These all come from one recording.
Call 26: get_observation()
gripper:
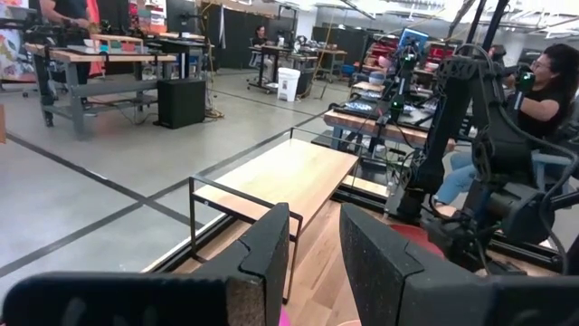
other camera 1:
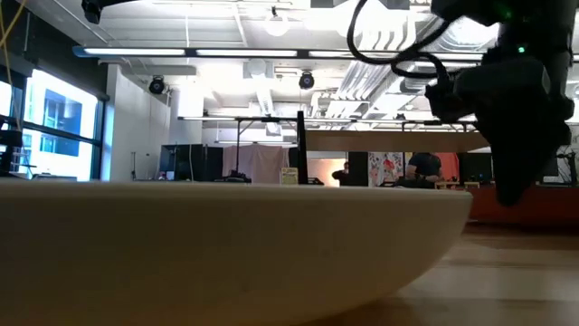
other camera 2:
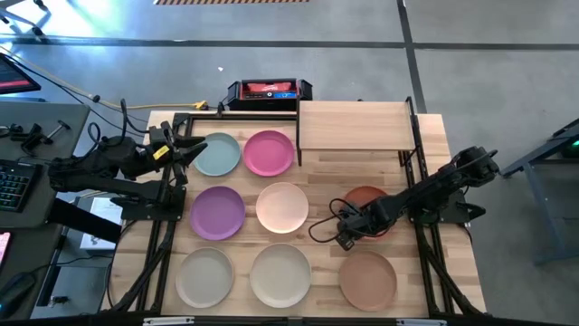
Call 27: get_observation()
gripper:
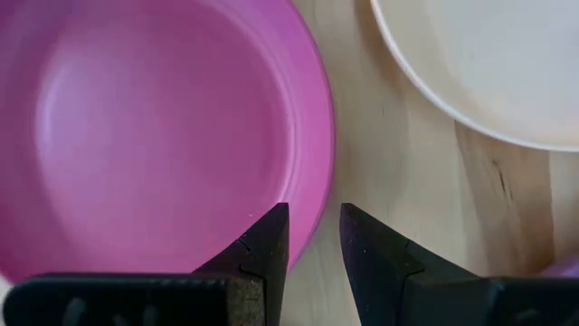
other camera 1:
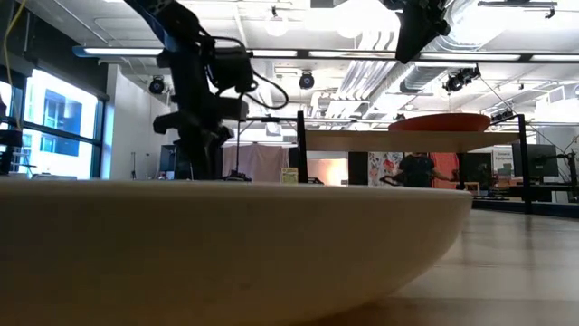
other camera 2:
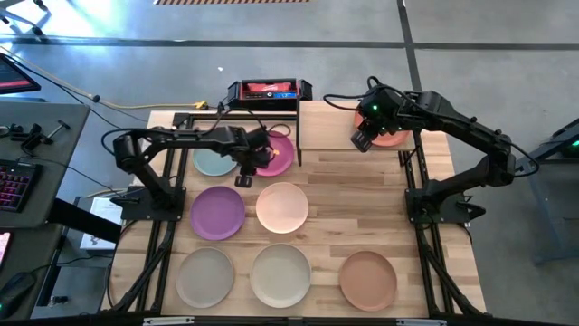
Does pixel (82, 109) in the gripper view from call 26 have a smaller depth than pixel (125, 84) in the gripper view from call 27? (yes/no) no
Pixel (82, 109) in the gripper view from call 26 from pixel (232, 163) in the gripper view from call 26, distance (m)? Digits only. 1.66
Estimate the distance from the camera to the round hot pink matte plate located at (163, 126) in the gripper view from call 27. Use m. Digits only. 0.15
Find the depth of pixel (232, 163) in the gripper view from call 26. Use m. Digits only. 3.03
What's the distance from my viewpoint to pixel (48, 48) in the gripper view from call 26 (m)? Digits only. 2.66
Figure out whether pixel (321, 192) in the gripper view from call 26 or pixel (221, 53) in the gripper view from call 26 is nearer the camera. pixel (321, 192) in the gripper view from call 26
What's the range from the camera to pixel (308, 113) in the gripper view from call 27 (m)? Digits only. 0.14
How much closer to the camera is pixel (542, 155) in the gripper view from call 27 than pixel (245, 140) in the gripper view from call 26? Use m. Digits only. 3.49
